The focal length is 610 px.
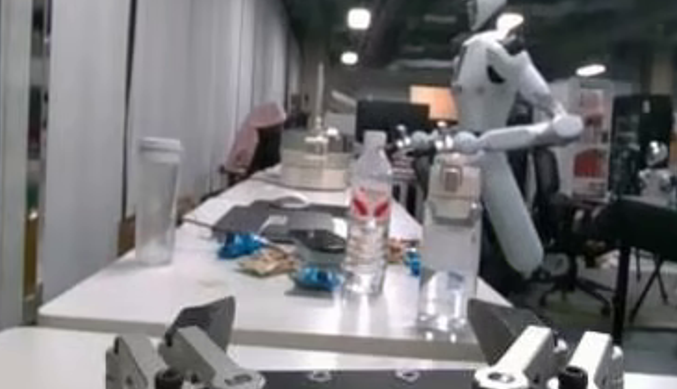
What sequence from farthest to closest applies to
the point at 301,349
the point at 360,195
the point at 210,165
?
1. the point at 210,165
2. the point at 360,195
3. the point at 301,349

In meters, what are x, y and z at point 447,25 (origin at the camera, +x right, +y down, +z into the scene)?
(1.303, -2.035, 7.301)

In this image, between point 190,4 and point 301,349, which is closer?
point 301,349

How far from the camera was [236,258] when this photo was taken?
3.316 feet

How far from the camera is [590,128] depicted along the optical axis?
5.164m

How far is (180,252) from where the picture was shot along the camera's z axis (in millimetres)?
1029

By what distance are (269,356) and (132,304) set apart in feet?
0.740

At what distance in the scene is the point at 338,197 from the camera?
2090 mm

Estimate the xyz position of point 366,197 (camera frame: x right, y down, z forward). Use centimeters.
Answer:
(3.8, 0.3, 86.2)

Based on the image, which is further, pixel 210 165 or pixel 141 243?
pixel 210 165

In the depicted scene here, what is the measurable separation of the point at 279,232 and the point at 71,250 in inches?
61.85

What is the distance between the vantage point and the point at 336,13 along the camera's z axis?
774.3cm

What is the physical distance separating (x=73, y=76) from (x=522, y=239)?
1841 millimetres

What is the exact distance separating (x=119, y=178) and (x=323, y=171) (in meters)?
1.223

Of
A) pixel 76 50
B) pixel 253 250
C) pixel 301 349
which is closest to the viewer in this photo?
pixel 301 349

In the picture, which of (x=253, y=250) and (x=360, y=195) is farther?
(x=253, y=250)

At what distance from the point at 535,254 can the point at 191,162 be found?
2737mm

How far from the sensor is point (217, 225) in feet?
4.095

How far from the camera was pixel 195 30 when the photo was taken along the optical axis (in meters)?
4.248

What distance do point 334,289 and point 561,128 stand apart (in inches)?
56.28

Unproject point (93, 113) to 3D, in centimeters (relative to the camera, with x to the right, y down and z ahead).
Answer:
(-106.2, -34.9, 258.9)

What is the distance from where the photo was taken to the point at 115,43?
2.777 metres

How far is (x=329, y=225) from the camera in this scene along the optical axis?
4.715 ft
